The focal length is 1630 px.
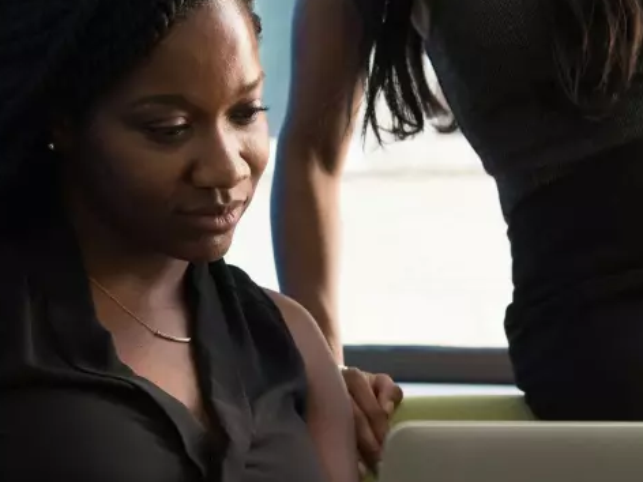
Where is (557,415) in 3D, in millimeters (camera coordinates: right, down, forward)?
(237, 175, 1619)

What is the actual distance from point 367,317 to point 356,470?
1.45 m

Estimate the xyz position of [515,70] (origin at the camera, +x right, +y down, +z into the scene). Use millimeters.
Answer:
(193, -170, 1615)

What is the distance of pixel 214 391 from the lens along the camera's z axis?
140 centimetres

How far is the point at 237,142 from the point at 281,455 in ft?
0.91

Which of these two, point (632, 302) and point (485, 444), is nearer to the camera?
point (485, 444)

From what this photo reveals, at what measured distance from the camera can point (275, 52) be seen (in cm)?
296

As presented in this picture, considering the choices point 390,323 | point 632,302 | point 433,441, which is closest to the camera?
point 433,441

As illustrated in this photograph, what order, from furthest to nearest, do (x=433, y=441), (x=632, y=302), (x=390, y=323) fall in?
(x=390, y=323) → (x=632, y=302) → (x=433, y=441)

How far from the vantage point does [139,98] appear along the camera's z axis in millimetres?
1354

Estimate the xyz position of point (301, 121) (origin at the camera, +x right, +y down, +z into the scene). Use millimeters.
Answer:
(-21, -130, 1790)

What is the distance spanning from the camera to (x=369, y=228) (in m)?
3.16

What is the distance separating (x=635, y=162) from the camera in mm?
1591

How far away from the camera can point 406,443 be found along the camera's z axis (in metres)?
0.86

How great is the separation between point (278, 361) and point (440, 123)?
1.53 feet

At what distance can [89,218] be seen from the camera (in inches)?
56.3

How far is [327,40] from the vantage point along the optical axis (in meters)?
1.78

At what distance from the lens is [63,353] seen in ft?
4.41

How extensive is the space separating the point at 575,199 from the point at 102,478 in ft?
1.88

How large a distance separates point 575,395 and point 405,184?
1.59 meters

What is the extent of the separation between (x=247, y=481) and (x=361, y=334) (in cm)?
152

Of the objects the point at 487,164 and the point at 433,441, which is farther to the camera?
the point at 487,164

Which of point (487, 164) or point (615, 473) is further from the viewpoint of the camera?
point (487, 164)
